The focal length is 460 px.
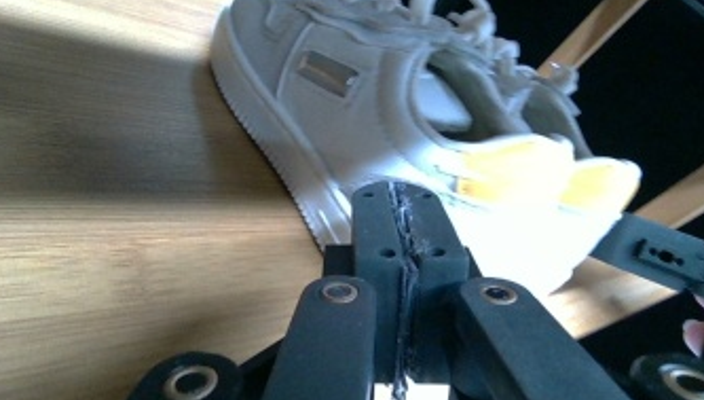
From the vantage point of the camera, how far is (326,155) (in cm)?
14.3

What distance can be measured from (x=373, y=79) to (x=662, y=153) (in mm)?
1115

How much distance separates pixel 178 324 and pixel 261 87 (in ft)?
0.275

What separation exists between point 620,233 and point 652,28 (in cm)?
105.1

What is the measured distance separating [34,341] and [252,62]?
4.23 inches

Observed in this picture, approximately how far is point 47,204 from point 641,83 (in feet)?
3.924

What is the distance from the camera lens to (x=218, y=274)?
0.415 ft

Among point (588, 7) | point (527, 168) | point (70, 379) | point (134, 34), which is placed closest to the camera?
point (70, 379)

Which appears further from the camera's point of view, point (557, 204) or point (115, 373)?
point (557, 204)

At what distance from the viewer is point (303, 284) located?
140mm

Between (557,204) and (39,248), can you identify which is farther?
(557,204)

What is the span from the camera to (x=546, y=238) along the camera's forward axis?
14.5cm

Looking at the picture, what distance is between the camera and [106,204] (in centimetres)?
12.1

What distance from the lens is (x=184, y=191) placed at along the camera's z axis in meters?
0.138

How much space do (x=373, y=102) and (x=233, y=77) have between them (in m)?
0.061

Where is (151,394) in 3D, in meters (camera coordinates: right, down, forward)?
(-0.024, 0.023, 0.054)

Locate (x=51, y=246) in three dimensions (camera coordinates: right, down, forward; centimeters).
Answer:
(-7.0, 1.1, 10.6)

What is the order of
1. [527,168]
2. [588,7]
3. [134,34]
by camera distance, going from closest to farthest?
[527,168]
[134,34]
[588,7]

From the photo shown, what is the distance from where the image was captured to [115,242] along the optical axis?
116mm

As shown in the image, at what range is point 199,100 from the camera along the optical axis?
0.169 meters

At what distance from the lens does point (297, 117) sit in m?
0.150

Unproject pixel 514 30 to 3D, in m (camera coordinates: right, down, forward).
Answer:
(0.472, -0.490, 1.323)

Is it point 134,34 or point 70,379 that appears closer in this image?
point 70,379
